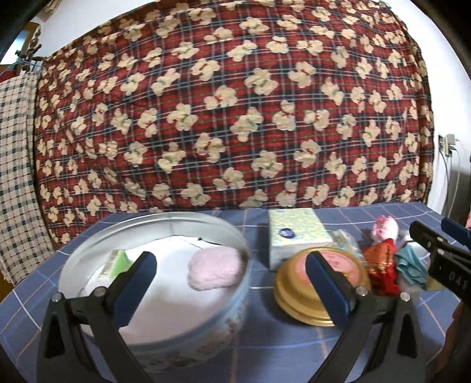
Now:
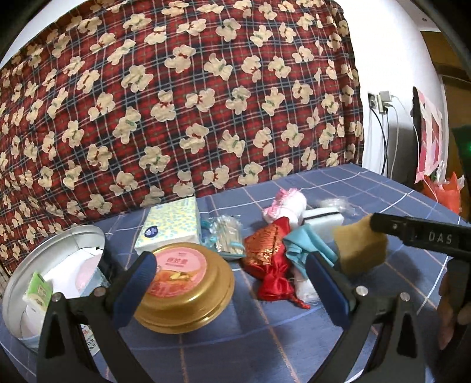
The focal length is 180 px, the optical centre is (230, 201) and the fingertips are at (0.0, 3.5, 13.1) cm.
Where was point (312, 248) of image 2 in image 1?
[414, 263]
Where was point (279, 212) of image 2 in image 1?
[385, 234]
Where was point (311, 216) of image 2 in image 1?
[409, 240]
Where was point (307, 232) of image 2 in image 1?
[411, 251]
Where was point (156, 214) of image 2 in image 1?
[281, 217]
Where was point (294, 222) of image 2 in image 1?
[395, 244]
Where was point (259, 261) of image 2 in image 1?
[378, 270]
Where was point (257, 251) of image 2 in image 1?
[377, 262]
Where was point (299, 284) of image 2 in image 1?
[404, 290]
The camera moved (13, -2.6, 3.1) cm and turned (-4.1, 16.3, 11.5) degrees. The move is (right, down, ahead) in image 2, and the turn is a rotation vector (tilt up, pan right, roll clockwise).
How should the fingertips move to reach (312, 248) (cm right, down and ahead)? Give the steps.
Same point in image 1: (414, 263)
Lens distortion: too large to triangulate
Depth ≈ 18.2 cm
Right of the camera ≈ 9.2 cm
Down from the camera ≈ 5.2 cm
Offset = (right, down, depth) − fingertips = (9.2, 5.2, 18.2) − (0.0, 3.5, 13.1) = (9.2, 1.7, 5.1) cm
Is that point where the fingertips would close? no
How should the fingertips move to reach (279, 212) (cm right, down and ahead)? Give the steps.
Same point in image 1: (385, 234)
Lens distortion: too large to triangulate
Depth ≈ 26.0 cm
Right of the camera ≈ 7.3 cm
Down from the camera ≈ 1.6 cm
Offset = (right, down, depth) − fingertips = (7.3, 1.6, 26.0) − (0.0, 3.5, 13.1) = (7.3, -1.9, 12.9) cm
Is that point where the fingertips would close? no
